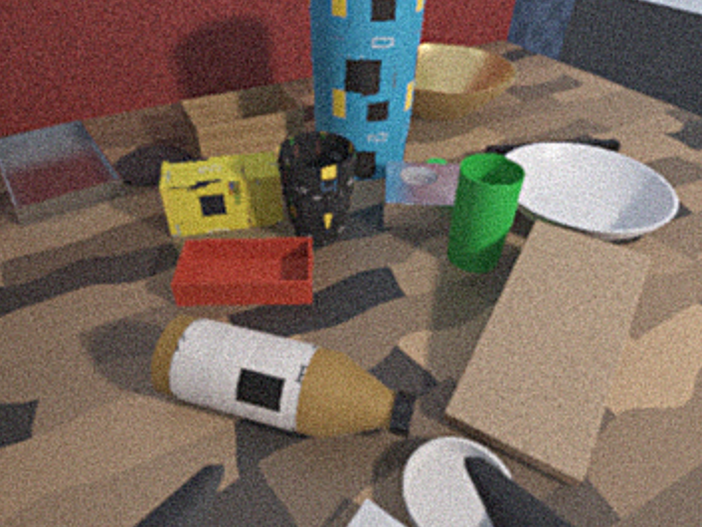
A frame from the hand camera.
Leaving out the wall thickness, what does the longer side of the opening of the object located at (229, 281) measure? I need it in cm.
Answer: 12 centimetres
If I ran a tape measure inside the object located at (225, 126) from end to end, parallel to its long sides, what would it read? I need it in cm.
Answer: 14 centimetres
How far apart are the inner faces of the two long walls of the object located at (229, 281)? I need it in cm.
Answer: 6 centimetres
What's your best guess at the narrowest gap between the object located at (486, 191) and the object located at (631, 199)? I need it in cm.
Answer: 3 centimetres
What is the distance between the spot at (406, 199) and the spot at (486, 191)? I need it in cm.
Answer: 12 centimetres
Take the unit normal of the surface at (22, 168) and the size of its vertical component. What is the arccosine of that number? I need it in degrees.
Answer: 0°
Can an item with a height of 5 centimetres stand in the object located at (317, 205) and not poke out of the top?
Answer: Yep
